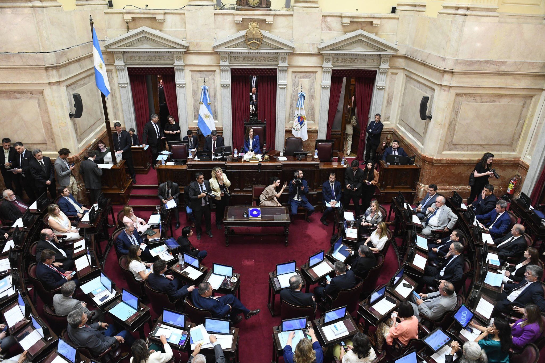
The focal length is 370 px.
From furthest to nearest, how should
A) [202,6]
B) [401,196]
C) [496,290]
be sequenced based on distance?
[202,6], [401,196], [496,290]

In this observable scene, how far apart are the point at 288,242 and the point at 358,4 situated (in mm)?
7299

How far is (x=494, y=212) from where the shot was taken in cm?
764

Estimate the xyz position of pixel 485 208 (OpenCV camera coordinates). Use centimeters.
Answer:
(451, 56, 786)

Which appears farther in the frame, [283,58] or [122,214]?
[283,58]

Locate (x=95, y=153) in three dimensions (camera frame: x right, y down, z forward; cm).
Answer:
(-406, -64, 852)

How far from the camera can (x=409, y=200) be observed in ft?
32.4

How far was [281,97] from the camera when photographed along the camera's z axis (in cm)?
1105

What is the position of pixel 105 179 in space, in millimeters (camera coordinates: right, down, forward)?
(-4140, -53, 9195)

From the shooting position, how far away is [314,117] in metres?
11.3

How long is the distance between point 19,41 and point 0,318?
5513mm

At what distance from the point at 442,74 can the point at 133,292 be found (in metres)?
8.05

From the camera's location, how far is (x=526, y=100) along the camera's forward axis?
8.84 metres

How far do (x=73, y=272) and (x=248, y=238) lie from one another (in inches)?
139

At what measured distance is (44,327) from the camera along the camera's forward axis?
4945 millimetres

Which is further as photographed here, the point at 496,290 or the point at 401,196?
the point at 401,196

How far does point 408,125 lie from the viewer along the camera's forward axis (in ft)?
34.7

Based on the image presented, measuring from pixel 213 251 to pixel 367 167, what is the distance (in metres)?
4.06

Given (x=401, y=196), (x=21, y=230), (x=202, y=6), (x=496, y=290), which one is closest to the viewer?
(x=496, y=290)

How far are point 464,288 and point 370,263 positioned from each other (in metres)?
1.86

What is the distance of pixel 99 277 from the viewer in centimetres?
596

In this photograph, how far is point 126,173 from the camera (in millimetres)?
10141
